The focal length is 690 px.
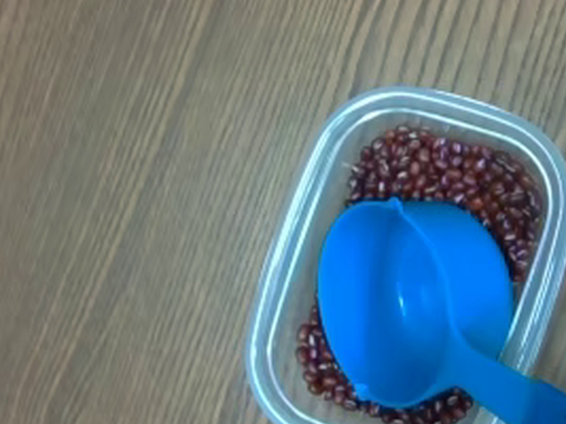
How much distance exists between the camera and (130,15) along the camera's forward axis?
0.424 metres

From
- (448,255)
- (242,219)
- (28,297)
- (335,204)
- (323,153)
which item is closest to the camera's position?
(448,255)

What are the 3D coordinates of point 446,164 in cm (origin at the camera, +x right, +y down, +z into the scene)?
(7.5, -2.2, 31.0)

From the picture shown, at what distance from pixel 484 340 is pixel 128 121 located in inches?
9.88

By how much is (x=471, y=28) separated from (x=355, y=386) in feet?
0.638

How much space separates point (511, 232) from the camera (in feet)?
0.971

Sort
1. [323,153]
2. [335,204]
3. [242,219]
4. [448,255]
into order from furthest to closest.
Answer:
[242,219], [335,204], [323,153], [448,255]

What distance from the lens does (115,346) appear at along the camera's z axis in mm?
404

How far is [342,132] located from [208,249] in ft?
0.410

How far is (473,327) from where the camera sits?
0.256m

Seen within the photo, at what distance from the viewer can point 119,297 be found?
0.407 meters

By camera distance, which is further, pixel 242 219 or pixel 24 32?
pixel 24 32

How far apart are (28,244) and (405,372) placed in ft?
0.833

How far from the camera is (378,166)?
323 mm

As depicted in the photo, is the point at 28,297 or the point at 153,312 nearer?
the point at 153,312

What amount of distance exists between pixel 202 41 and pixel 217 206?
96 millimetres

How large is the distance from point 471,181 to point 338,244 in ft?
0.219

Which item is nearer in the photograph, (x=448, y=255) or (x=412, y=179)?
(x=448, y=255)

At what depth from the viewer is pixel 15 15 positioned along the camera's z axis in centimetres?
45.1

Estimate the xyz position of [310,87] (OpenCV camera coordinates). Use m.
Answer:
(0.017, -0.067, 0.382)

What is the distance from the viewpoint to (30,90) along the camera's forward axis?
44.1 cm

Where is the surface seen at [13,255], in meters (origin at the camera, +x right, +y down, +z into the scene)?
(-0.160, 0.027, 0.433)

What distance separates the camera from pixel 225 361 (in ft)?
1.250
